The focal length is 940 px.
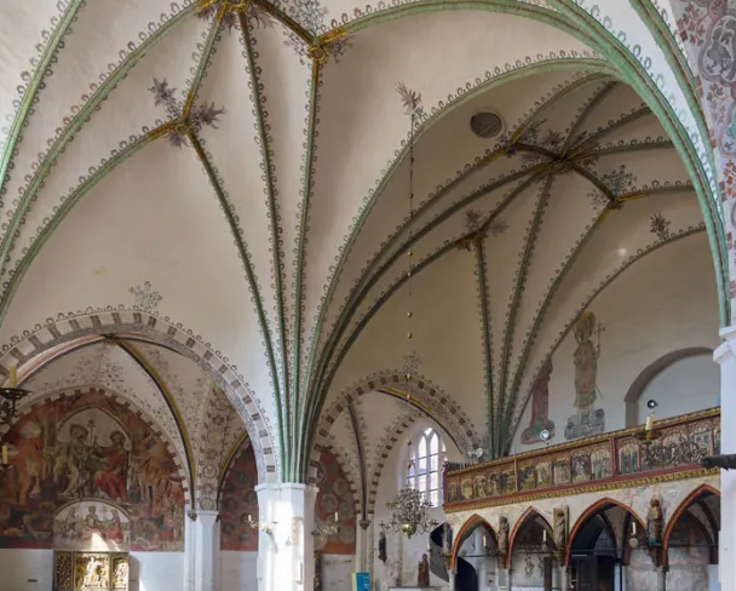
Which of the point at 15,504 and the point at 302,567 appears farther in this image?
the point at 15,504

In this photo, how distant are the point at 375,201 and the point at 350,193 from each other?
0.48m

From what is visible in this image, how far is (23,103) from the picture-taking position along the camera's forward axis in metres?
14.5

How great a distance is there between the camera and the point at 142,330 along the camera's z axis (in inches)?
737

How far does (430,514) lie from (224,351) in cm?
1030

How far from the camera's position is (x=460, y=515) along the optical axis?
2197 centimetres

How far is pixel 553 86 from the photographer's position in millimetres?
15089

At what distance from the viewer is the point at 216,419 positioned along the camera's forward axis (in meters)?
27.5

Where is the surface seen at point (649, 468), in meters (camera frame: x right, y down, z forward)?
(4.84, 2.97, 15.89)

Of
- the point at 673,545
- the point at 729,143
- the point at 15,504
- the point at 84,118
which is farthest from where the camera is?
the point at 15,504

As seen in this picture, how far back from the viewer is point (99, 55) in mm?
14515

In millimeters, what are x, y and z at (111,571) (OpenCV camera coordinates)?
(-7076, 7643, 26616)

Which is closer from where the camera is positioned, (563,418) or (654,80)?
(654,80)

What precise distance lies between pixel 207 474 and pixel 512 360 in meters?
10.7

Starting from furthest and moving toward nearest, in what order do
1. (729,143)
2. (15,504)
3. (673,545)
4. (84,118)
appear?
(15,504), (673,545), (84,118), (729,143)

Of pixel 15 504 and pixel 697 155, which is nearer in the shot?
pixel 697 155

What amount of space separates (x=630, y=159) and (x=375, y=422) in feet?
42.9

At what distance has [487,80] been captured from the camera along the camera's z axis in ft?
46.2

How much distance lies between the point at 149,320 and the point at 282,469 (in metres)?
3.94

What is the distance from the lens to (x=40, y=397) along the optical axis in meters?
26.8

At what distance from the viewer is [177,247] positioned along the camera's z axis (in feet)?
60.6

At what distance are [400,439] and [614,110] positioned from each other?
14694 millimetres

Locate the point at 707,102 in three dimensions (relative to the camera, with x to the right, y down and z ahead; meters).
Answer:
(3.24, -1.85, 8.83)
